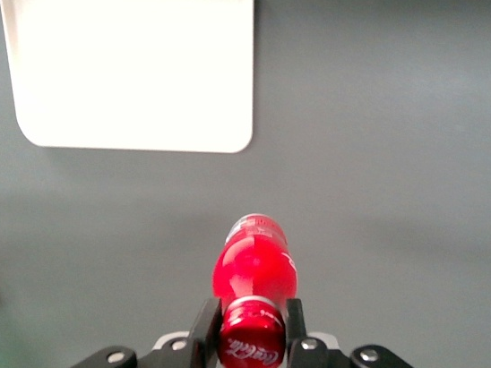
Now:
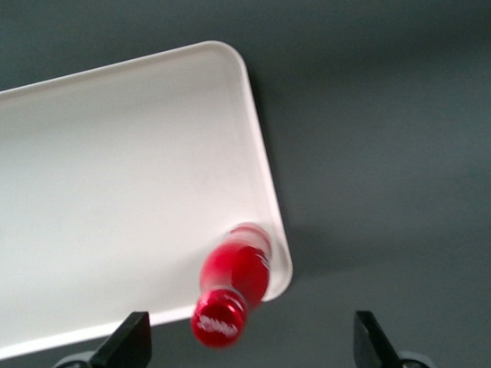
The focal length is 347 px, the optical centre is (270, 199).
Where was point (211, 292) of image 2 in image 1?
moved
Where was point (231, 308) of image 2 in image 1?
moved
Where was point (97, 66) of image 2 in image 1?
out of view
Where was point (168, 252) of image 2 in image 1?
[167, 97]
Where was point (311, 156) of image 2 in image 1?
[275, 57]
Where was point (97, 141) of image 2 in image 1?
[137, 7]
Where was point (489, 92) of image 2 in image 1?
[407, 47]
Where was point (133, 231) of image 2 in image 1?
[147, 76]
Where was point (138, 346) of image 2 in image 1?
on the gripper
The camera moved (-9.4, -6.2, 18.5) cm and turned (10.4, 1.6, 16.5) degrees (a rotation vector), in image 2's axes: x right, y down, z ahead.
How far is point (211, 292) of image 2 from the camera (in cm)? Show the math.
In image 1: it moved, so can't triangulate
Depth ≈ 20.1 cm
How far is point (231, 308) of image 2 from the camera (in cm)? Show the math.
In image 1: it moved, so can't triangulate
Depth ≈ 19.3 cm
